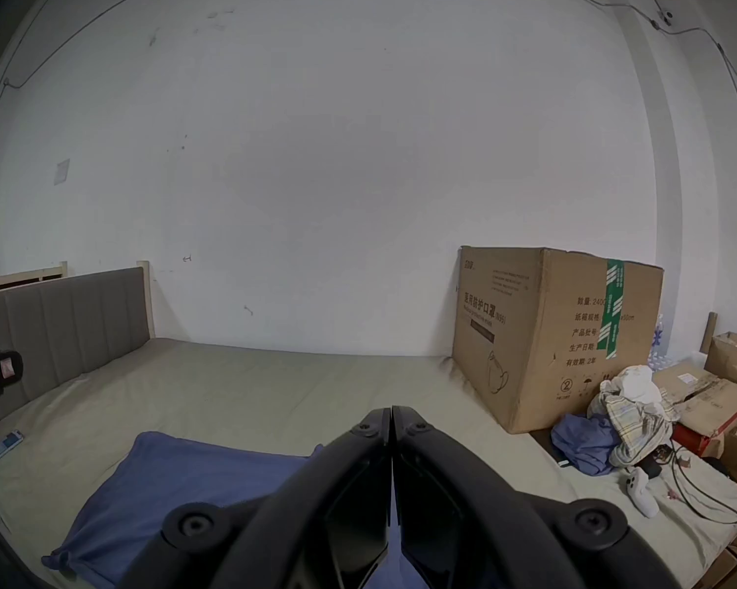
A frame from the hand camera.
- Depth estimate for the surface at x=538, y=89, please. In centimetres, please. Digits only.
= 100.6
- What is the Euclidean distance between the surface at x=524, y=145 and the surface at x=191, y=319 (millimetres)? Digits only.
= 1808
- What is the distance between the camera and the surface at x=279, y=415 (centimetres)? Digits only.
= 70.8
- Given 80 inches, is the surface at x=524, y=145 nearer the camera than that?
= yes
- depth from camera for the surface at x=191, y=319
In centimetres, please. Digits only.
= 120.0
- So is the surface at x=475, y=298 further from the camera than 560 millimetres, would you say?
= yes
